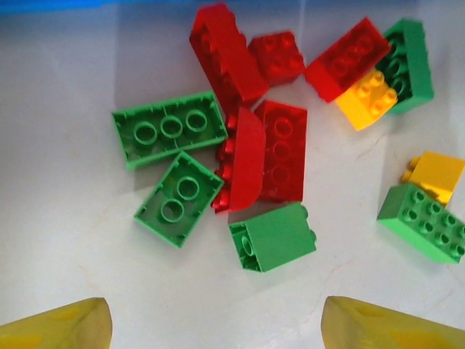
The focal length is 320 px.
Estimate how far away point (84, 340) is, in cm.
7.8
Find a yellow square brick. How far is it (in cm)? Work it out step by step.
Location: (370, 97)
Opposite edges: (347, 117), (386, 84)
Size in pixels = sqrt((386 - 347)^2 + (117 - 84)^2) = 51 px
Actual size ≈ 3.7 cm
Depth = focal length * actual size / size in pixels = 320 * 3.7 / 51 = 23.2 cm
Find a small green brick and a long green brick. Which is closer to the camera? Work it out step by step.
Small green brick: pixel (171, 211), depth ≈ 18.8 cm
Long green brick: pixel (404, 67), depth ≈ 24.3 cm
Comparison: 18.8 < 24.3
Closer to the camera: small green brick
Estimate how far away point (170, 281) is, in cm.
19.7
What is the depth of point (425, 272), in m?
0.248
